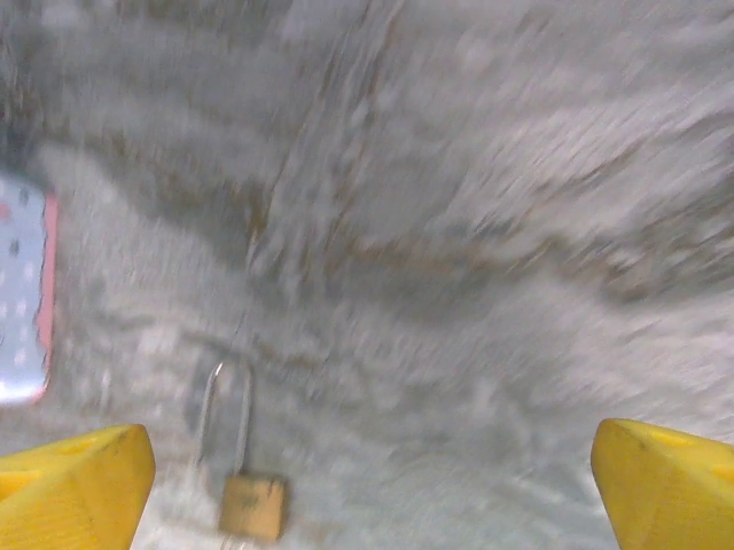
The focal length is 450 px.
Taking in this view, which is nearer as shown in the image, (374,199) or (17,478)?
(17,478)

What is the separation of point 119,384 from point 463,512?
0.615 ft

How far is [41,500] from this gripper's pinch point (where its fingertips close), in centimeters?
5.7

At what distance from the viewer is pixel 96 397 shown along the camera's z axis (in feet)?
0.791

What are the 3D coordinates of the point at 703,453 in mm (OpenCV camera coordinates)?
(56, 30, 74)

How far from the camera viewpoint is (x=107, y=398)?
24.0 centimetres

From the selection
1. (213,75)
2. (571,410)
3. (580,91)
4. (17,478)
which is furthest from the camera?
(213,75)

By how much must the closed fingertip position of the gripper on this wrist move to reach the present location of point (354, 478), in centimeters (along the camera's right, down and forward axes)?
(-0.8, 6.0, 11.5)

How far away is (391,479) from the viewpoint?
205 millimetres

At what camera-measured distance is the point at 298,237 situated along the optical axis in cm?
23.6

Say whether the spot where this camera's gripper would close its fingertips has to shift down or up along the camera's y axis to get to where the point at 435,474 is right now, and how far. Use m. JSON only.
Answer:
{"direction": "down", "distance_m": 0.055}

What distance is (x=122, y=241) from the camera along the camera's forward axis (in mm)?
255

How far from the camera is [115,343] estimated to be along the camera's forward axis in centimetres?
24.5

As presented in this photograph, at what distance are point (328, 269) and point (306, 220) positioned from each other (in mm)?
30

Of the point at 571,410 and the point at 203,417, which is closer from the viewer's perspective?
the point at 571,410

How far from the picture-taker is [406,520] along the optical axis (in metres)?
0.201

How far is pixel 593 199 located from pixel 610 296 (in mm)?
47

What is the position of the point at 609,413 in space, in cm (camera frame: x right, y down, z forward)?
(10.5, 6.1, 19.4)

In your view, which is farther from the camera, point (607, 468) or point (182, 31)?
point (182, 31)

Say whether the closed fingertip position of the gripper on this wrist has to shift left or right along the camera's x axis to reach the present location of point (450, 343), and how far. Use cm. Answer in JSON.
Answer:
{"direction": "right", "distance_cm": 3.7}

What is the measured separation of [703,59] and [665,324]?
13.2 centimetres

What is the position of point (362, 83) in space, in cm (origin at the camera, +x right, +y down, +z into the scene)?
(-0.4, -10.6, 24.6)

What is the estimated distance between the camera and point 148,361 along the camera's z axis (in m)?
0.239

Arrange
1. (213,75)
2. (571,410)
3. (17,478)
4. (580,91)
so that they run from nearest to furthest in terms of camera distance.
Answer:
(17,478) < (571,410) < (580,91) < (213,75)

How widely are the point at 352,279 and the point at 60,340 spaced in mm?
172

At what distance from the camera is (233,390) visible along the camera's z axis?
22.8cm

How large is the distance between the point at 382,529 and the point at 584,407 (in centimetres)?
10.6
